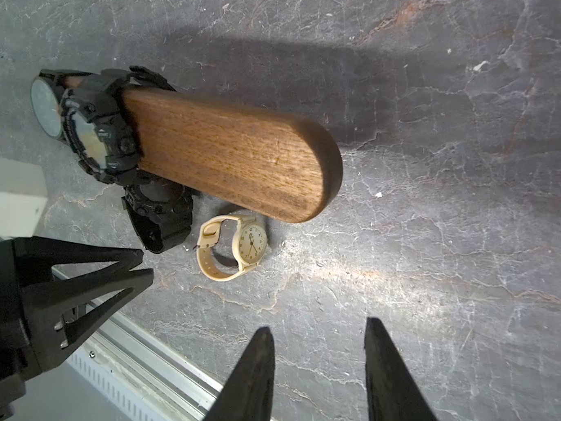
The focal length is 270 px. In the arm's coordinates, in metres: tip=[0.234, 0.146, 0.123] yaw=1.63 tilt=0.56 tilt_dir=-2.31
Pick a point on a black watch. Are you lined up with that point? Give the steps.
Black watch: at (159, 213)
Going straight down, the gripper lands at: (379, 255)
Gap right in the picture ≈ -0.180 m
Gap up in the picture ≈ 0.022 m
Picture right, in the arm's axes = (cos(yaw), sin(yaw)) = (cos(1.63), sin(1.63)) = (-0.059, 0.998)
Picture up, in the arm's axes = (-sin(yaw), cos(yaw)) = (-0.998, -0.059)
Move = gap right × picture right + gap up × picture up = -0.180 × (-0.059, 0.998) + 0.022 × (-0.998, -0.059) = (-0.011, -0.181) m
New position = tip + move = (0.234, 0.146) + (-0.011, -0.181) = (0.223, -0.035) m
Length of the move = √((-0.011)² + (-0.181)²) = 0.181 m
Lined up (within 0.02 m)? 0.181 ≥ 0.02, so no
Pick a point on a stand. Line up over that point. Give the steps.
Stand: at (233, 154)
Going straight down, the gripper lands at: (379, 255)
Gap right in the picture ≈ -0.060 m
Gap up in the picture ≈ 0.065 m
Picture right, in the arm's axes = (cos(yaw), sin(yaw)) = (cos(1.63), sin(1.63)) = (-0.059, 0.998)
Picture up, in the arm's axes = (-sin(yaw), cos(yaw)) = (-0.998, -0.059)
Move = gap right × picture right + gap up × picture up = -0.060 × (-0.059, 0.998) + 0.065 × (-0.998, -0.059) = (-0.061, -0.064) m
New position = tip + move = (0.234, 0.146) + (-0.061, -0.064) = (0.173, 0.082) m
Length of the move = √((-0.061)² + (-0.064)²) = 0.088 m
Lined up before moving (within 0.02 m)? 0.088 ≥ 0.02, so no
